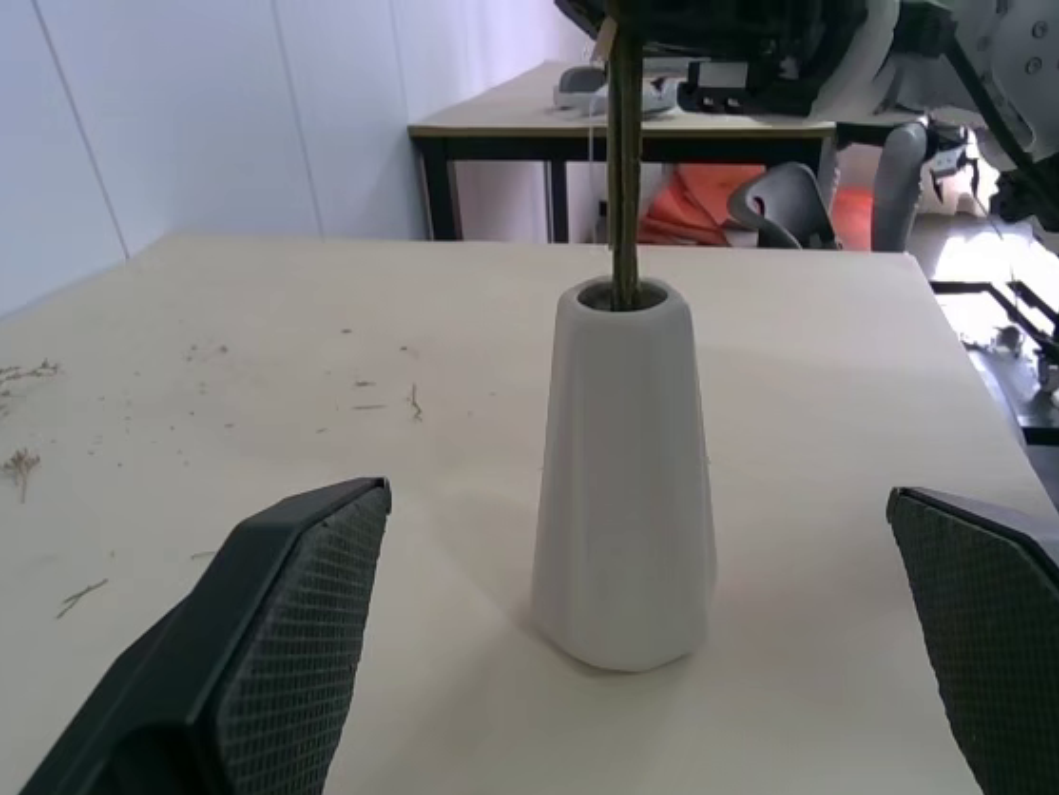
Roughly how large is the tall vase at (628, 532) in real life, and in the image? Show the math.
Physical size ≈ 14.1 cm
Edges: (616, 670), (650, 282)
Apparent size = √((650 - 616)² + (670 - 282)²) = 389 px
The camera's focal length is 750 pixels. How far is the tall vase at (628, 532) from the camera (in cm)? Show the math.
Distance from the camera = focal length × physical size / apparent size = 750 × 14.1 / 389 = 27.2 cm
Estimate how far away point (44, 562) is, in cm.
34.9
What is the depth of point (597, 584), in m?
0.267
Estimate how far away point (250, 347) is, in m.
0.563
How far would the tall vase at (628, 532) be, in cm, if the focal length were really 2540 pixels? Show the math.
Distance from the camera = focal length × physical size / apparent size = 2540 × 14.1 / 389 = 92.1 cm
